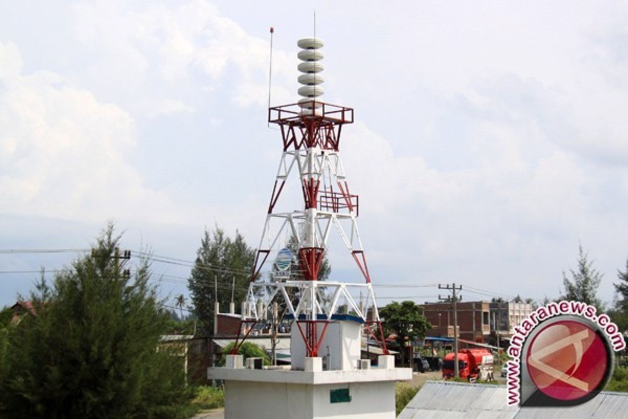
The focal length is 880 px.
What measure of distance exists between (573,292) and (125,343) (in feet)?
132

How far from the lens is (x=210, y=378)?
34.7 metres

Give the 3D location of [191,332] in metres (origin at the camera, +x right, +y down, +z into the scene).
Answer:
(-5.84, 5.84, 41.66)

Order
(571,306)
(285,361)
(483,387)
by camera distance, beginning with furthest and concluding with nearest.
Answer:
(285,361) → (483,387) → (571,306)

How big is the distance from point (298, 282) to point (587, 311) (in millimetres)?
13330

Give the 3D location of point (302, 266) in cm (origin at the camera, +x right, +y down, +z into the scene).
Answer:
(-46, 233, 3566)

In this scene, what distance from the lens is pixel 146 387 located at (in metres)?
28.9

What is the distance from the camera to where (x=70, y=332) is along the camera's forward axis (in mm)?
27797

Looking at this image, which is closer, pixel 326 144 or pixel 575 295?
pixel 326 144

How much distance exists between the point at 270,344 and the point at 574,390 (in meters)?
34.2

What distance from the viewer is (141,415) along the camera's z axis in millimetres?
29078

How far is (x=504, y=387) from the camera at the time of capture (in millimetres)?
32406

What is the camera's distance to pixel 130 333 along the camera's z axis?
28.5 meters

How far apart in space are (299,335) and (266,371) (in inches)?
98.5

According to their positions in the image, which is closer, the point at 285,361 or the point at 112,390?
the point at 112,390

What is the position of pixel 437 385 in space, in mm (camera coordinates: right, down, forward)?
(4833, 6857, 34188)

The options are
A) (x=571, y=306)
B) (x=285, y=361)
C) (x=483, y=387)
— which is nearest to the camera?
(x=571, y=306)

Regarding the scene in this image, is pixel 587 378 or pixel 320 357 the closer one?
pixel 587 378

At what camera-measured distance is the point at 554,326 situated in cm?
2406

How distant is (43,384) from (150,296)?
17.1ft

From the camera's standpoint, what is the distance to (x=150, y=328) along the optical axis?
3005cm

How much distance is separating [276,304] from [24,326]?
11.5 m

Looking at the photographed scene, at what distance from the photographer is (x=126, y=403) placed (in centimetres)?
2781
